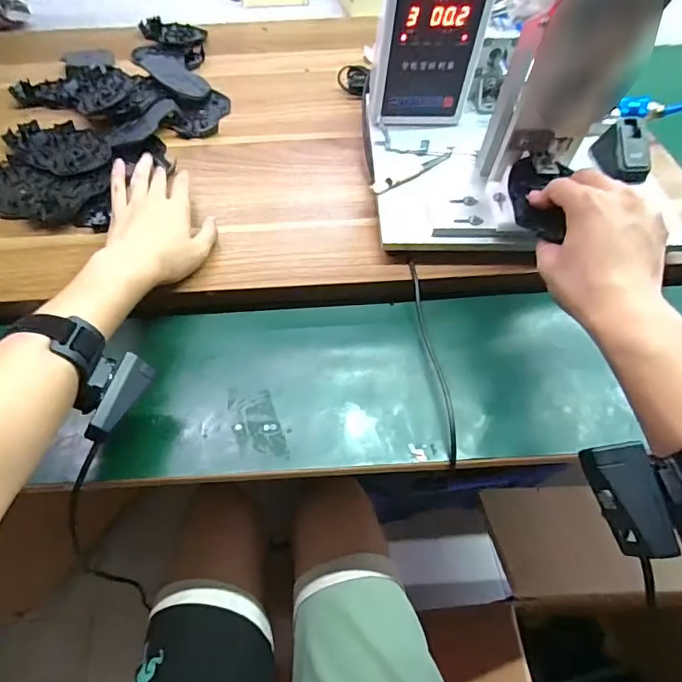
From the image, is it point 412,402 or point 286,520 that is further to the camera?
point 286,520

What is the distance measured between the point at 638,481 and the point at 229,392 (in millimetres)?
315

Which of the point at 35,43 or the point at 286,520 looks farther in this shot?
the point at 35,43

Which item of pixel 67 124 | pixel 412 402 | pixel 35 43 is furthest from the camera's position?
pixel 35 43

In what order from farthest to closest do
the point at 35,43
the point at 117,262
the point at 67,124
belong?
the point at 35,43 > the point at 67,124 > the point at 117,262

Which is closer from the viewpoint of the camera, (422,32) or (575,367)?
(575,367)

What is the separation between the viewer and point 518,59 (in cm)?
46.1

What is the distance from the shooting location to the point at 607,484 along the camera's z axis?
315mm

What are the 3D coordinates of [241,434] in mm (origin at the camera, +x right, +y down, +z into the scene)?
(-90, 84, 407)

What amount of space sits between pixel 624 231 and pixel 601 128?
10.93 inches

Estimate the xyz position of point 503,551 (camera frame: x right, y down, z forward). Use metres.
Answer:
(0.243, 0.323, 0.735)

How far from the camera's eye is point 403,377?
45.3cm

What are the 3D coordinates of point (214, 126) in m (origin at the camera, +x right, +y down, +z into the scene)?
(-0.172, -0.285, 0.625)

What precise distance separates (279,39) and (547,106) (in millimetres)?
536

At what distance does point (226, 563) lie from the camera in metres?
0.54

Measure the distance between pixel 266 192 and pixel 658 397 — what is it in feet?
1.40

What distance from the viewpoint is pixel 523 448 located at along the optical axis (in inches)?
19.26

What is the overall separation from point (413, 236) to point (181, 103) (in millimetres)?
383

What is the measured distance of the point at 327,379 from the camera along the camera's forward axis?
1.472ft

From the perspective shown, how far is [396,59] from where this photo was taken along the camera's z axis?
543 mm

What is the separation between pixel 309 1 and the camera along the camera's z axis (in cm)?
91.5

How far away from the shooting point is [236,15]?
907 millimetres

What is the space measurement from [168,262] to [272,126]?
1.034ft
